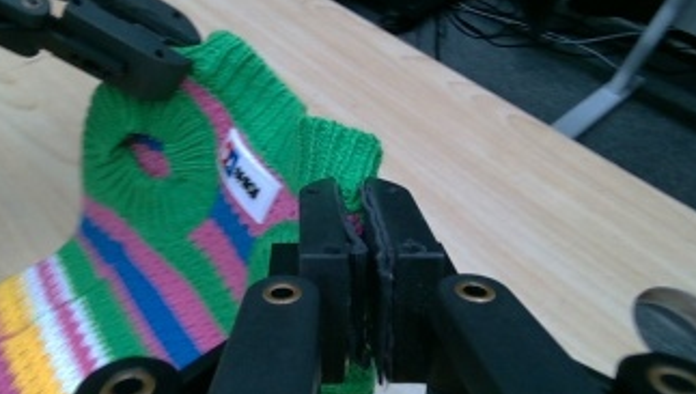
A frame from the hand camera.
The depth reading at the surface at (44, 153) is 24.8 centimeters.
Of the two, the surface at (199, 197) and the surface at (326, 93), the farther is the surface at (326, 93).
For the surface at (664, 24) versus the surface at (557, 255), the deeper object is the surface at (664, 24).
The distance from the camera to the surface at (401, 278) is 7.6 centimeters.
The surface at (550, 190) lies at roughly 28.2 centimeters from the camera.
